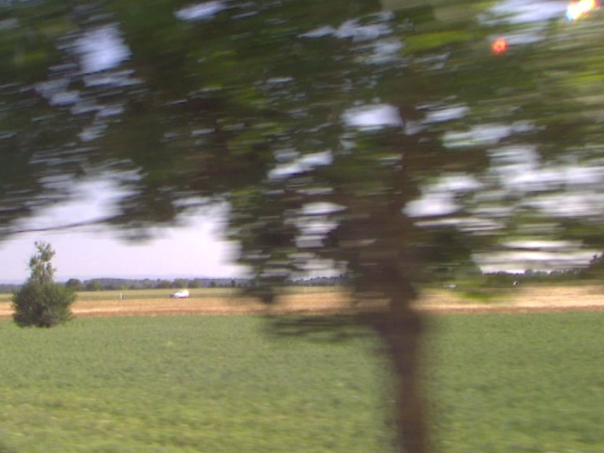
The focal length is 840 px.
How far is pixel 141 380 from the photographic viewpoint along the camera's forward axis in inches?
982

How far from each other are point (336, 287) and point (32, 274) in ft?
195

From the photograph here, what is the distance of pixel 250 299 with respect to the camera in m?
5.49

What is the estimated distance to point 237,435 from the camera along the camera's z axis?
1622cm

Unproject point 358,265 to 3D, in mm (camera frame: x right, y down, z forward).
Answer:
(315, 225, 4975)

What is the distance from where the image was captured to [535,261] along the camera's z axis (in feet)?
15.2

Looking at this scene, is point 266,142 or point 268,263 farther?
point 266,142

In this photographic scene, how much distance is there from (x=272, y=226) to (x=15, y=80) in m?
3.03

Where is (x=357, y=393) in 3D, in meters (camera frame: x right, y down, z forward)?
(1.28, 3.90, 20.44)

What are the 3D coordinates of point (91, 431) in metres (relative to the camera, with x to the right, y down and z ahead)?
(-4.34, 4.06, 16.64)

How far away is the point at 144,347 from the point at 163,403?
1699cm

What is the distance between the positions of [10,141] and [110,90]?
151 cm

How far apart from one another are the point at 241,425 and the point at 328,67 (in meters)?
14.3

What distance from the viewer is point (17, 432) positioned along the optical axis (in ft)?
52.0

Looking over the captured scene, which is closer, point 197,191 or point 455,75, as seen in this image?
point 455,75

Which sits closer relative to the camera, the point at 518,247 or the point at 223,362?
the point at 518,247

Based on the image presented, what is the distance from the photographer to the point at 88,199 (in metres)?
3.64

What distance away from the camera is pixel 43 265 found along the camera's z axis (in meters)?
60.8

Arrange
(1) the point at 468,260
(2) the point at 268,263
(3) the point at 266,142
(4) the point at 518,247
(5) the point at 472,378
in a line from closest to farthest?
(4) the point at 518,247 → (1) the point at 468,260 → (2) the point at 268,263 → (3) the point at 266,142 → (5) the point at 472,378

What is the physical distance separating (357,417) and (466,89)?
51.6 feet

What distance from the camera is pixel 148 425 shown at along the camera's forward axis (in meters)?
17.6

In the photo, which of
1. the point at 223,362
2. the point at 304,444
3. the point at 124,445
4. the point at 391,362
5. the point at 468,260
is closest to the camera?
the point at 391,362

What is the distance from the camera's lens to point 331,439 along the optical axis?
15.8 meters
